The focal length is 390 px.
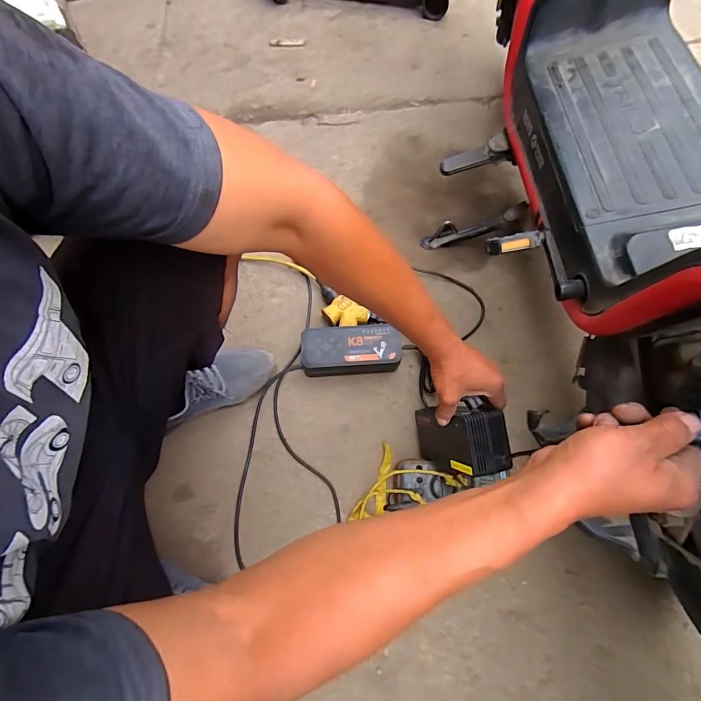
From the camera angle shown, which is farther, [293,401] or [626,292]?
[293,401]

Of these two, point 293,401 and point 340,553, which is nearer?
point 340,553

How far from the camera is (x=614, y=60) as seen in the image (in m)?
0.573

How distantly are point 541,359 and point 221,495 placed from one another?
0.618 meters

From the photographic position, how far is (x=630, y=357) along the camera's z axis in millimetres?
486

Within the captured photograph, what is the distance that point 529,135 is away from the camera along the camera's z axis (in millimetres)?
615

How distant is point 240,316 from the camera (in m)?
0.747

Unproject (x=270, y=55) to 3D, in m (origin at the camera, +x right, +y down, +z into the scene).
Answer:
(-0.209, -0.774, 1.018)

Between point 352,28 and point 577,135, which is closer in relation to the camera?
point 577,135

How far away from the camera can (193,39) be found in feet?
3.358

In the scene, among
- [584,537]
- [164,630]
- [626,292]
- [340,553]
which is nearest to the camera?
[164,630]

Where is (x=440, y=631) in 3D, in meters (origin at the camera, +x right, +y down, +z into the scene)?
(0.132, 0.412, 0.569)

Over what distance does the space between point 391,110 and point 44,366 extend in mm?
961

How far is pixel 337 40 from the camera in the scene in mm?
1040

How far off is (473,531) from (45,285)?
1.096ft

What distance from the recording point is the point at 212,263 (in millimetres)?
366

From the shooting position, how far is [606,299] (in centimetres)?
46.8

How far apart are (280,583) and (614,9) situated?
857mm

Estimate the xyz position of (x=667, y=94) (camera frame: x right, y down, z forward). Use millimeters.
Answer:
(434, -350, 531)

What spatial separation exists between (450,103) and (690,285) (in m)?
0.833

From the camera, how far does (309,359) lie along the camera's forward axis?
0.665 m

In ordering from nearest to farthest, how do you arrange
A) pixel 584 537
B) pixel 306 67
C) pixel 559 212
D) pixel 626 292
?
1. pixel 626 292
2. pixel 559 212
3. pixel 584 537
4. pixel 306 67

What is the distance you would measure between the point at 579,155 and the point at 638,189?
9.0 cm
